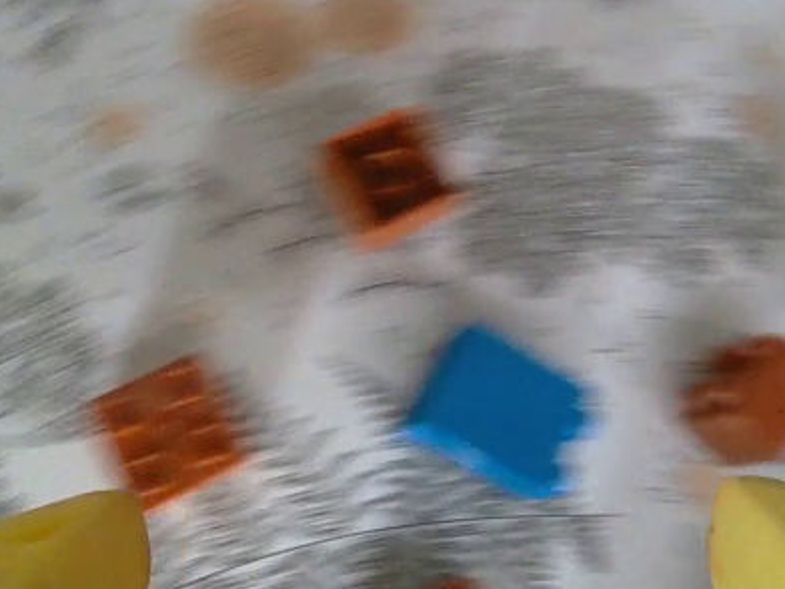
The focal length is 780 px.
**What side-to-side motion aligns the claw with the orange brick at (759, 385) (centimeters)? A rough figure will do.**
Maybe 9 cm to the right.

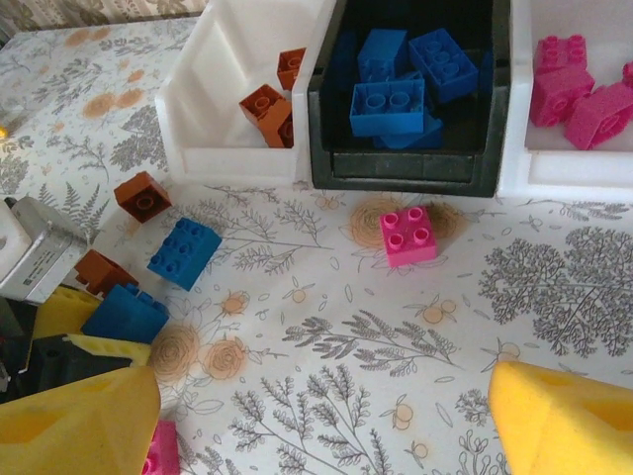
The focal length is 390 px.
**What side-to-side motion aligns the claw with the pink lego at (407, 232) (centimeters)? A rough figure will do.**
Maybe 6 cm to the right.

